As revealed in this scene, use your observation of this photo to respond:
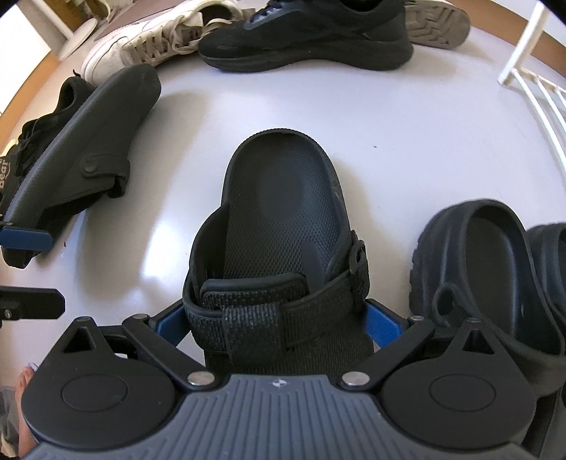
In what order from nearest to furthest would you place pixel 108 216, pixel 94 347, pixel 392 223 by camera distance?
pixel 94 347
pixel 392 223
pixel 108 216

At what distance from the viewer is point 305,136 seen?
18.7 cm

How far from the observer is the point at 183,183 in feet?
0.87

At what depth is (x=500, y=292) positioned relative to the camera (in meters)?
0.14

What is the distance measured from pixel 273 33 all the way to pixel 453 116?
24.2cm

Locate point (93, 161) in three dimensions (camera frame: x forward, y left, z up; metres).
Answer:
(0.215, 0.198, 0.083)

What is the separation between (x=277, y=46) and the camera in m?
0.27

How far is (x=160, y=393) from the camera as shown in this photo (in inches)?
1.90

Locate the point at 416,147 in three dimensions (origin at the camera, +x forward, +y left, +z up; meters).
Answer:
(0.236, -0.142, 0.097)

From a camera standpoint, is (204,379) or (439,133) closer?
(204,379)

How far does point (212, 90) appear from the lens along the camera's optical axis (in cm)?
30.9

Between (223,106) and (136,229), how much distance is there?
18.3cm

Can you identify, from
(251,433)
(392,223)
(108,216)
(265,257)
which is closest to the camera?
(251,433)

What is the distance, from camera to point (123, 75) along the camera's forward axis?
0.728 ft

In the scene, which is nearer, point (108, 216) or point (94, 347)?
point (94, 347)

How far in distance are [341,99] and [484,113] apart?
200 millimetres

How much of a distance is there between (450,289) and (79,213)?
0.42 m

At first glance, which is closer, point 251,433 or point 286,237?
point 251,433

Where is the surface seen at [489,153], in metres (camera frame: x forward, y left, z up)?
(0.220, -0.242, 0.100)

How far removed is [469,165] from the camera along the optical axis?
220 mm

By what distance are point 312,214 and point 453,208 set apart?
0.11 metres

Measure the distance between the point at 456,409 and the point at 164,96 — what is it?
442mm

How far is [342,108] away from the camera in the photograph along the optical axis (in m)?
0.26
